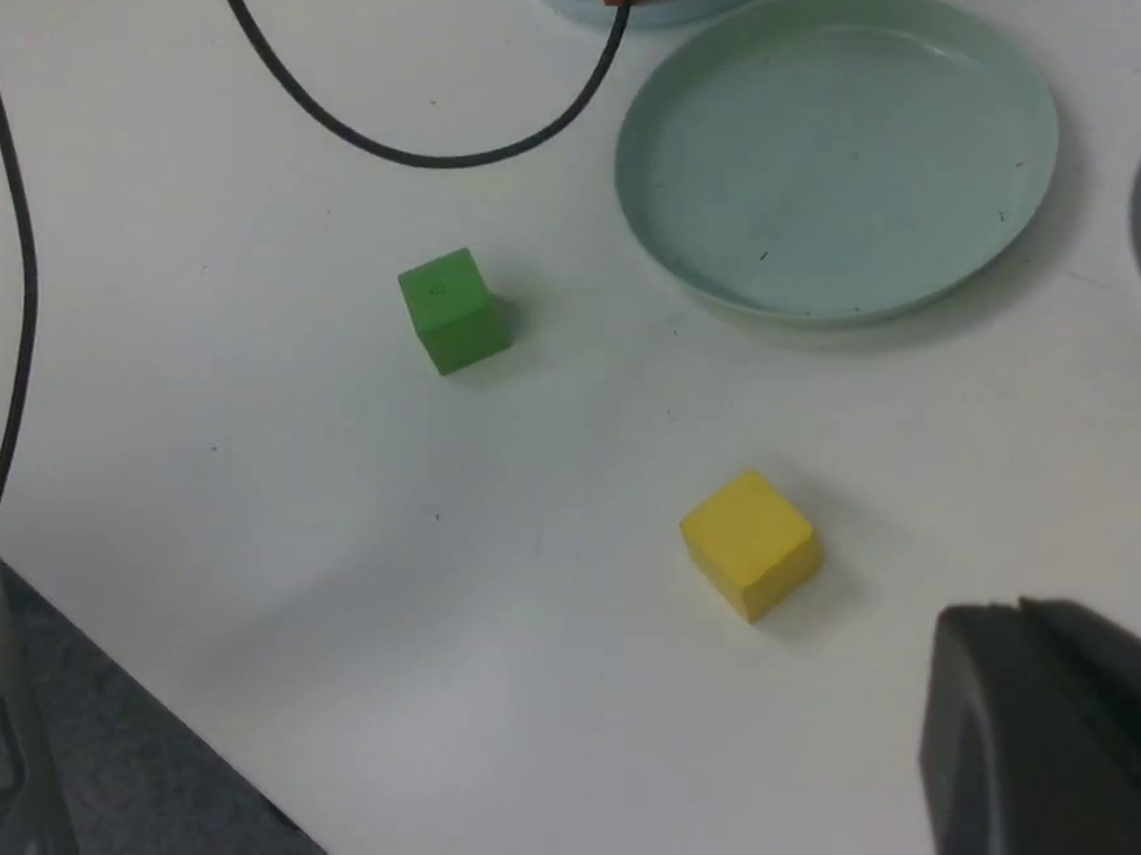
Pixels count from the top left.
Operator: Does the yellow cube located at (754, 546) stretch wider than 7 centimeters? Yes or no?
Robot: No.
